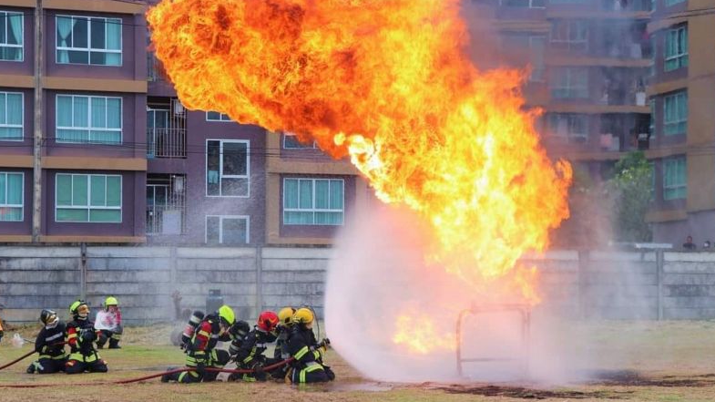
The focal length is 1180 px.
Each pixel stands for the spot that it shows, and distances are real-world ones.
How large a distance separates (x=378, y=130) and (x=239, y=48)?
345 centimetres

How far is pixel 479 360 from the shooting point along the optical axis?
24830 millimetres

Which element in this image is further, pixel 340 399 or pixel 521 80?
pixel 521 80

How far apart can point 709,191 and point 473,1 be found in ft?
82.9

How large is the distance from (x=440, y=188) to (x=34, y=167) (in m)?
32.1

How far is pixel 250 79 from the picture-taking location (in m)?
25.0

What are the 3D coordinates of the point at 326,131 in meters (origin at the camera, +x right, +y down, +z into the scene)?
(-0.67, -1.51, 25.66)

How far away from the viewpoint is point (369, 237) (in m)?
33.2

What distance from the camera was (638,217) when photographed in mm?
60068

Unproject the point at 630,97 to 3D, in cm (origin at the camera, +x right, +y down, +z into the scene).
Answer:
(716, -272, 3091)

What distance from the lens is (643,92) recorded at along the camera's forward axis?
3341 centimetres

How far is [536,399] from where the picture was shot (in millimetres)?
20862

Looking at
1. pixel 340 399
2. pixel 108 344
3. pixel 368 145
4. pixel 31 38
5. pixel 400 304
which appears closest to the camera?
pixel 340 399

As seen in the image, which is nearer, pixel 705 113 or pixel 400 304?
pixel 400 304

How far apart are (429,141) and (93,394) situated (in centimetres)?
879

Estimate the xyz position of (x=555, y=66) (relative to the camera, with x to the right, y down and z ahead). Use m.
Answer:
(4.61, -3.14, 27.48)

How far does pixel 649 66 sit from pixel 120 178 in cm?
3055

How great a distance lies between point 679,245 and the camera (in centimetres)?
5172

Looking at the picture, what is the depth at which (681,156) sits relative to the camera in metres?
45.7

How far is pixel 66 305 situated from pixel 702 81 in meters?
25.0

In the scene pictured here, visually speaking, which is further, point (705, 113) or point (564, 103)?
point (705, 113)

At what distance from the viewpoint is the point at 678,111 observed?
39691mm

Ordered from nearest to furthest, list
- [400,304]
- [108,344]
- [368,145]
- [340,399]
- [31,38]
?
1. [340,399]
2. [368,145]
3. [400,304]
4. [108,344]
5. [31,38]
